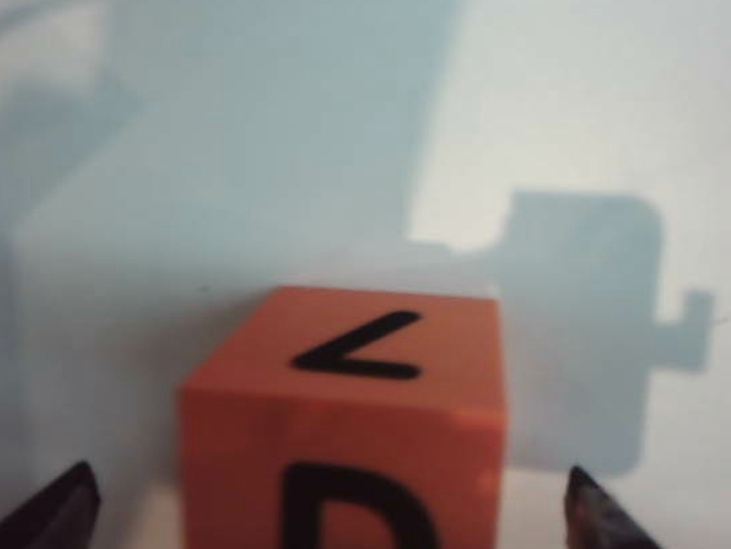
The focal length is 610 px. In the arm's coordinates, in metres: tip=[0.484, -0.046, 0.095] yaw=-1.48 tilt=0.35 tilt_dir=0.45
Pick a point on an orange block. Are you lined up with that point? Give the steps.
Orange block: at (349, 430)
Spot straight below the gripper: (326, 488)
Gap right in the picture ≈ 0.004 m
Gap up in the picture ≈ 0.012 m
Picture right, in the arm's axes = (cos(yaw), sin(yaw)) = (cos(-1.48), sin(-1.48)) = (0.091, -0.996)
Picture up, in the arm's axes = (-sin(yaw), cos(yaw)) = (0.996, 0.091)
Move = gap right · picture right + gap up · picture up = 0.004 · (0.091, -0.996) + 0.012 · (0.996, 0.091) = (0.012, -0.003) m
New position = tip + move = (0.484, -0.046) + (0.012, -0.003) = (0.496, -0.049) m
Length of the move = √(0.012² + (-0.003)²) = 0.012 m
Lined up (within 0.02 m)? 0.012 < 0.02, so yes
